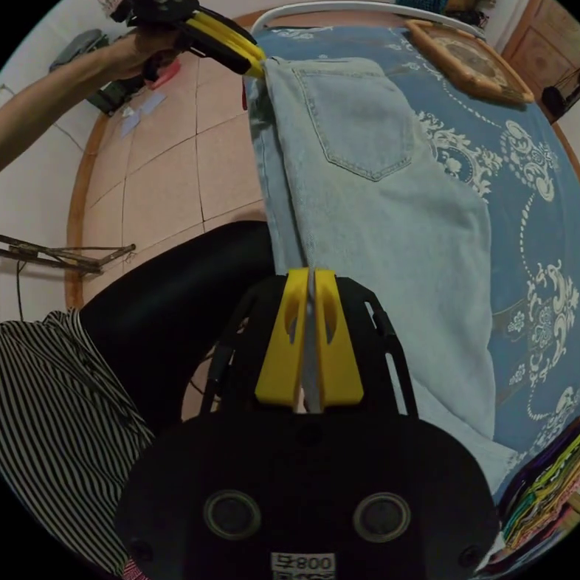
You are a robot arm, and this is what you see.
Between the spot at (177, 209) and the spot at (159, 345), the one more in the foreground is the spot at (159, 345).
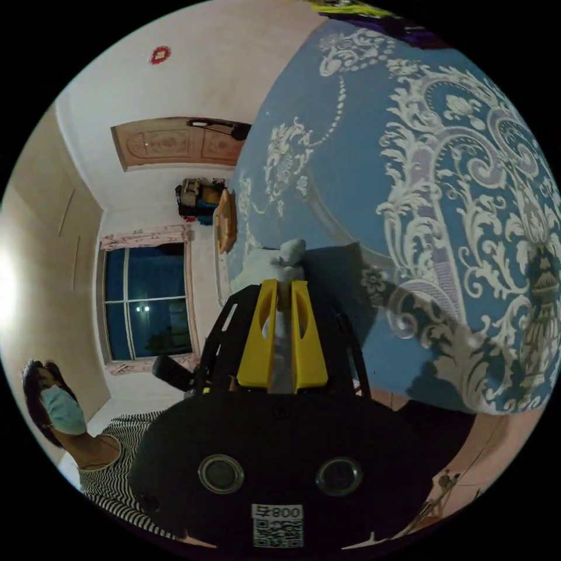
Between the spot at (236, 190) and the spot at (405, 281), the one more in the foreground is the spot at (405, 281).
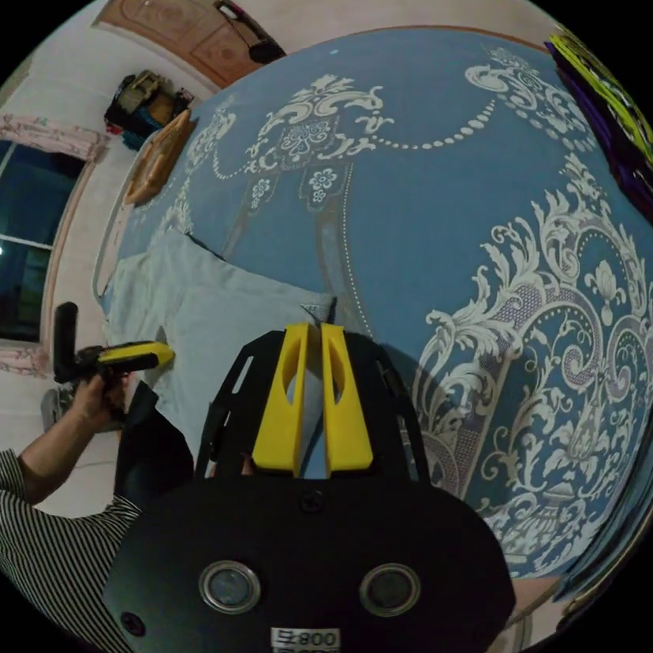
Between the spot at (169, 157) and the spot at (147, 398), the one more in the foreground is the spot at (147, 398).
